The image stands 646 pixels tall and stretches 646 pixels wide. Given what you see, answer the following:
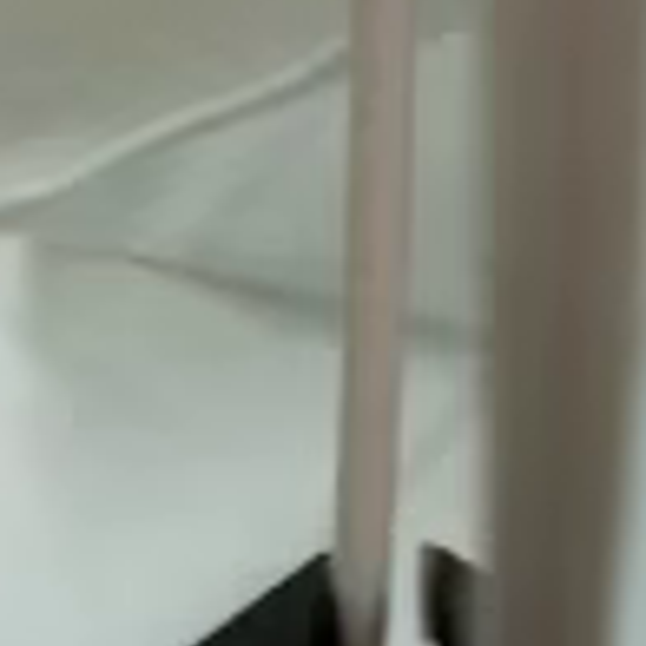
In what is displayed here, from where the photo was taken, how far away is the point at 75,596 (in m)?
0.272

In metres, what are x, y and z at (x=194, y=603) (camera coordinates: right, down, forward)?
(-0.023, 0.049, 0.278)

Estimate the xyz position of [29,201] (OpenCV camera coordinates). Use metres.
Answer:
(-0.052, -0.022, 0.282)

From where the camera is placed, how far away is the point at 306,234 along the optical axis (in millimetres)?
292

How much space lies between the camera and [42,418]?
276mm

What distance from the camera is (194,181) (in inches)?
11.39

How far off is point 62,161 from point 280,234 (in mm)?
41

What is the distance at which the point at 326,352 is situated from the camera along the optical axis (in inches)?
11.44

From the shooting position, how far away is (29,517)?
27.3cm

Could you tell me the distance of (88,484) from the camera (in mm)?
276

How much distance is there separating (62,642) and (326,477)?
0.055 meters

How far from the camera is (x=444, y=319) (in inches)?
12.05

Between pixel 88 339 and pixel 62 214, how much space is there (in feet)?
0.076

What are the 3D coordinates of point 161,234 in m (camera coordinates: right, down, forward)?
(-0.029, -0.016, 0.286)

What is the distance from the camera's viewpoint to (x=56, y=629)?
27.1 centimetres
